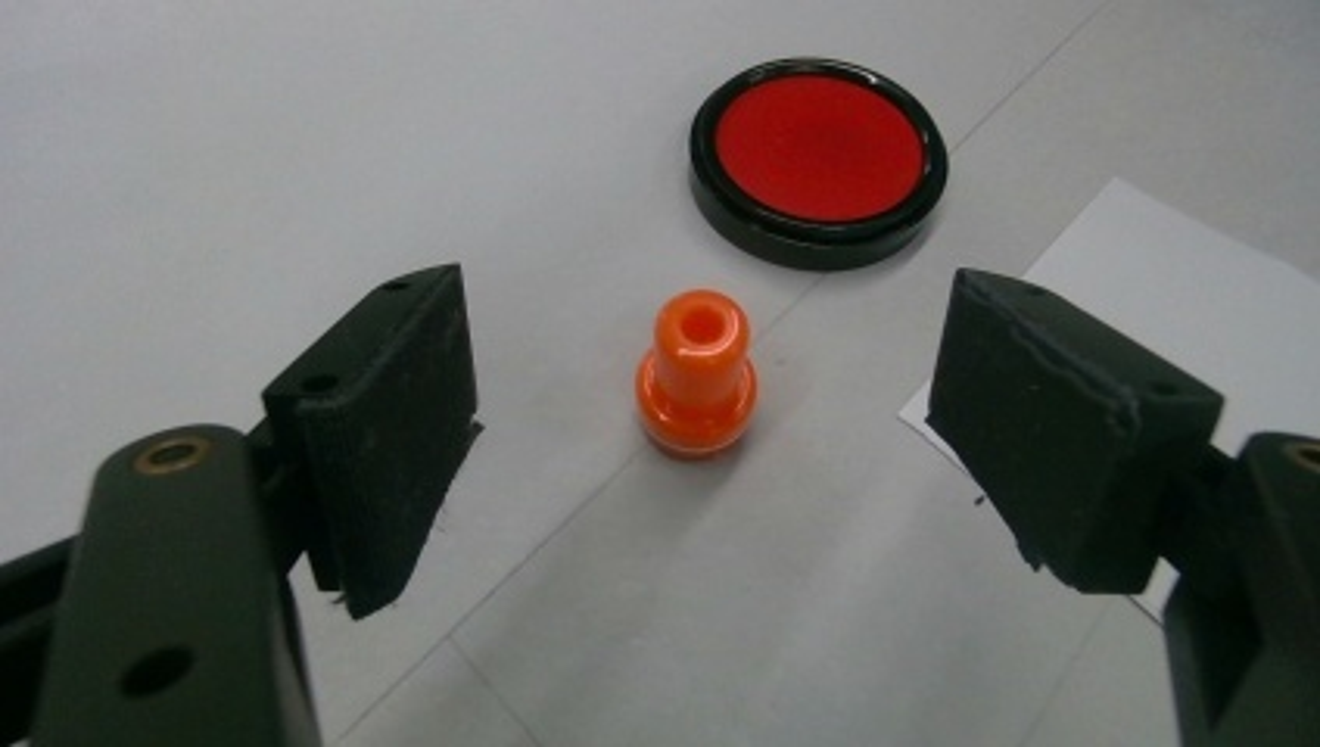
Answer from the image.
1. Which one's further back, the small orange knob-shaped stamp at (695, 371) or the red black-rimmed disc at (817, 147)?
The red black-rimmed disc.
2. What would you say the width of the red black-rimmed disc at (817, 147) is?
6.6 cm.
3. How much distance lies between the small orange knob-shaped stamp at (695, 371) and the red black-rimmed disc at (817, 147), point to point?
8.7 cm.
